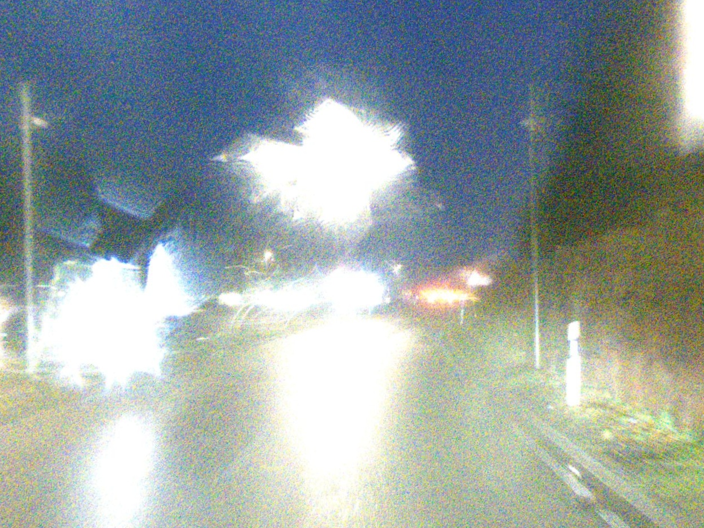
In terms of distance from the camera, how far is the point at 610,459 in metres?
8.03

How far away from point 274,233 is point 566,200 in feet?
74.3

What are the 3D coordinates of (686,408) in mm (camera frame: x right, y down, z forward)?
(3167, 1305, 8497)

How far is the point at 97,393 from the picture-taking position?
45.8 ft

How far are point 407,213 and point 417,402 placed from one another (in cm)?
4078

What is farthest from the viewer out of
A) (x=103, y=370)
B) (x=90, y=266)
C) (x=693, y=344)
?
(x=90, y=266)

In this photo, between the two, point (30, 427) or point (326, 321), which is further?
point (326, 321)

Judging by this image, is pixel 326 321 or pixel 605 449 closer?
pixel 605 449

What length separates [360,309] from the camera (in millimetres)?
53389

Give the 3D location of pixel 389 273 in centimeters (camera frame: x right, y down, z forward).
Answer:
(221, 54, 5342)

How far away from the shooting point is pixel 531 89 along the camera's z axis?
52.8 feet

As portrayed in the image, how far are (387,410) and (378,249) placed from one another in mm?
41316

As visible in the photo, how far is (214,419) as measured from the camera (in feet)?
37.5

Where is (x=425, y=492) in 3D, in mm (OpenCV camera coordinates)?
(599, 1777, 7407)

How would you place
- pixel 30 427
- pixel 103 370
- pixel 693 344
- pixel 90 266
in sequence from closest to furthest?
1. pixel 693 344
2. pixel 30 427
3. pixel 103 370
4. pixel 90 266

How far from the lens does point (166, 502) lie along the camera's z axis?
6926 mm

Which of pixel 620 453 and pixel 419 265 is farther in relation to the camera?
pixel 419 265

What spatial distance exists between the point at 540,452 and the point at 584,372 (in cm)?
271

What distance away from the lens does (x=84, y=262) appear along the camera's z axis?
59856 mm

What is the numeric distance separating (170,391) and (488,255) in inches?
1576

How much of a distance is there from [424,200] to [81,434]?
145 ft

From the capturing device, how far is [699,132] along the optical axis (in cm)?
721

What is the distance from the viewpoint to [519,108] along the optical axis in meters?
16.1
